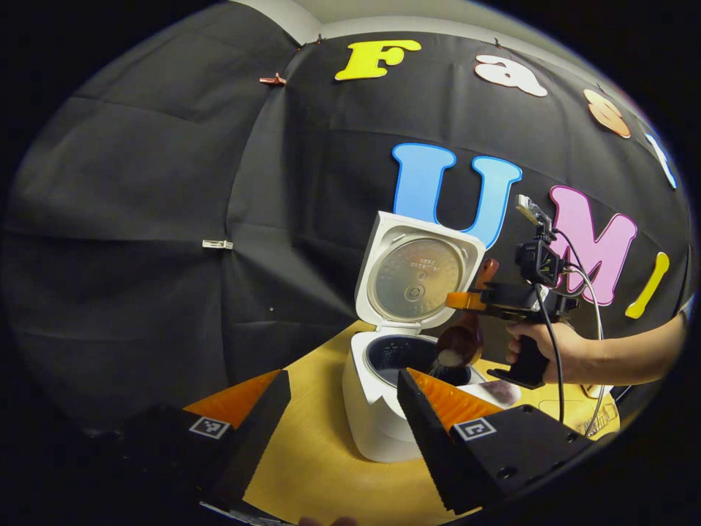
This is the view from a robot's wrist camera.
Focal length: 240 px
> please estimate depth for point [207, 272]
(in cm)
About 59.9 cm.
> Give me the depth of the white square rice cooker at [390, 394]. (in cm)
About 23.1 cm.
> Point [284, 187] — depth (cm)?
About 69.6 cm.
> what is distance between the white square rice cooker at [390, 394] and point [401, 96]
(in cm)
About 78.2 cm.
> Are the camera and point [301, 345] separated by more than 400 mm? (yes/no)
Yes.
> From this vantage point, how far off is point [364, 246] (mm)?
About 653 mm.
